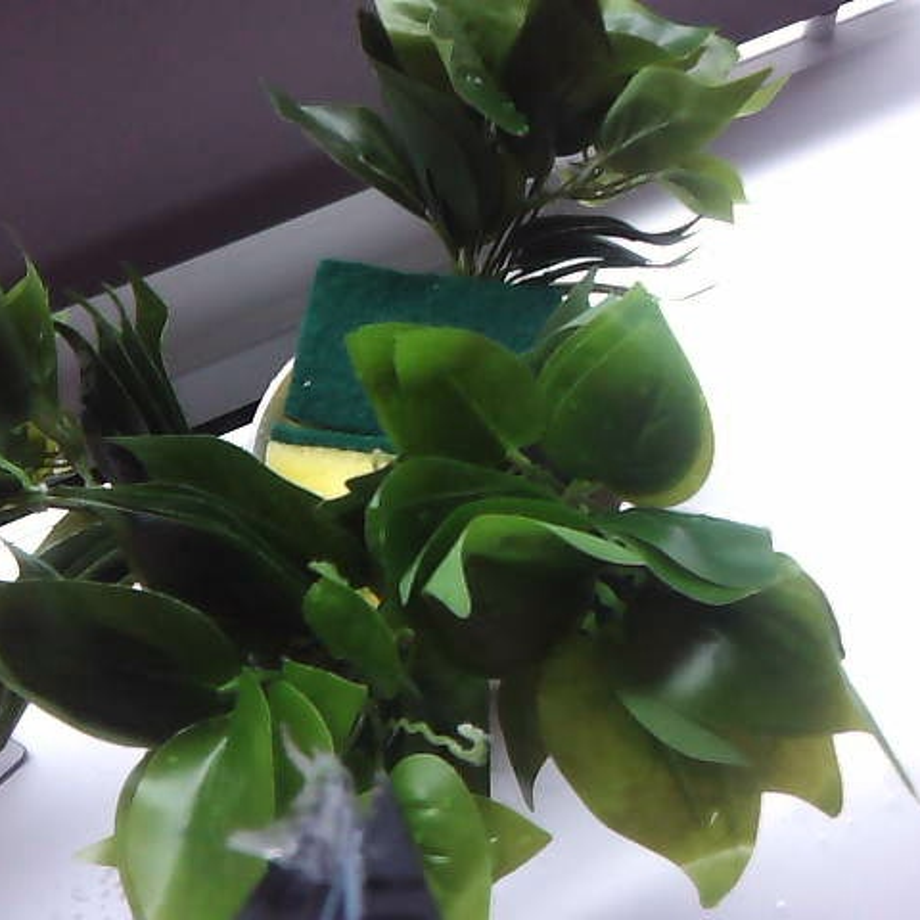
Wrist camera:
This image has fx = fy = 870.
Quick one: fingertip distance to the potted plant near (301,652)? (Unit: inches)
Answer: Estimated at 5 in.
